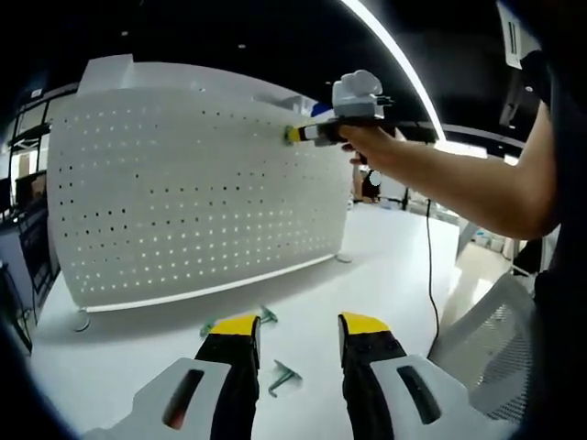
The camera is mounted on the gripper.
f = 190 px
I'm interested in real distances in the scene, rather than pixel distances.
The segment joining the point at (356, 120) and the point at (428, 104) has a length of 361 cm.
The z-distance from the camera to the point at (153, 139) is 22 cm.
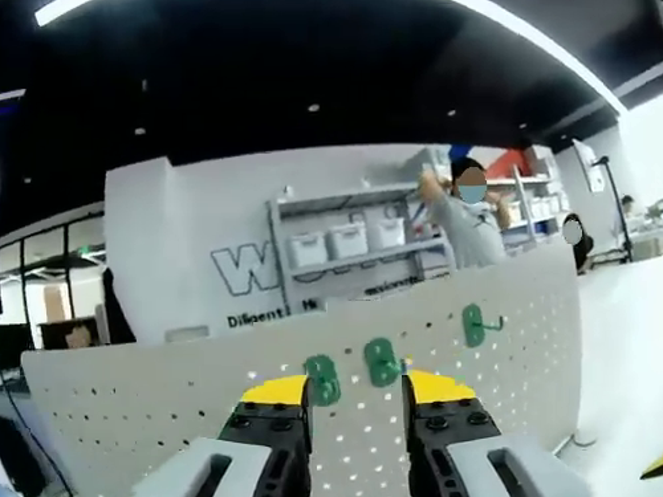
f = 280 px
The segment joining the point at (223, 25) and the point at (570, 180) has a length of 547 cm.
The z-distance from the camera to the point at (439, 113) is 272 cm.
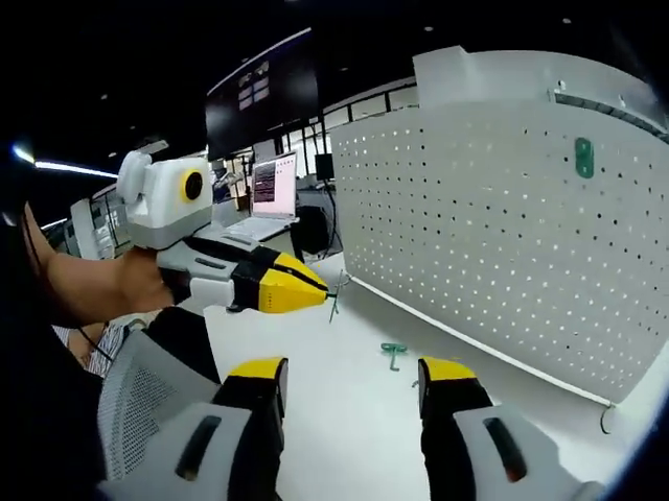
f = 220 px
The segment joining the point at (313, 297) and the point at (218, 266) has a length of 7 cm.
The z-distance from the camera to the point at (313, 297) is 15 cm.
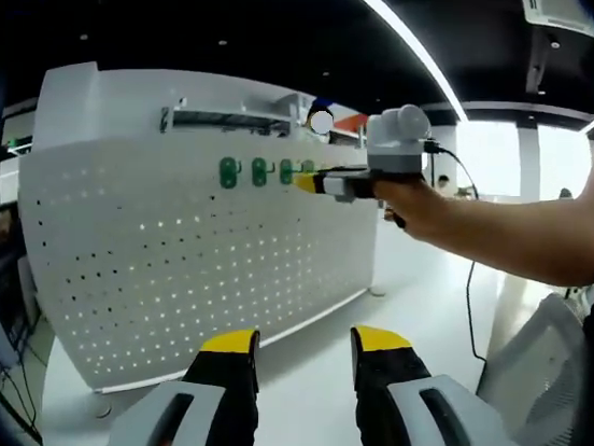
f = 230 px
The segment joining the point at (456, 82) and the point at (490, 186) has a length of 237 cm.
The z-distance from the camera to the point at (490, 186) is 360 cm.
